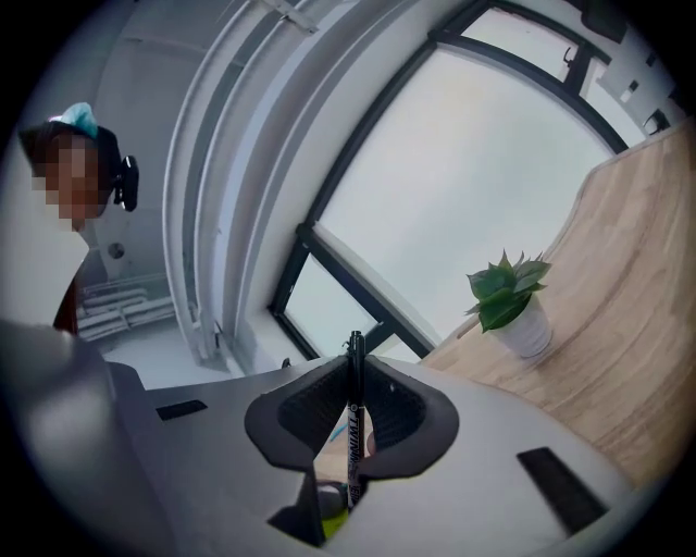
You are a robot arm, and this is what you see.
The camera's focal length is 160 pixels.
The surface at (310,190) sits 37 inches from the camera.
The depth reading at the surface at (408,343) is 33 inches.
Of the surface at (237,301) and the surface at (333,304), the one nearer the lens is the surface at (333,304).
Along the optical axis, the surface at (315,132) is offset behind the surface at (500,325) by 18 inches.
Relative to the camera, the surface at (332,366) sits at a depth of 4 inches.
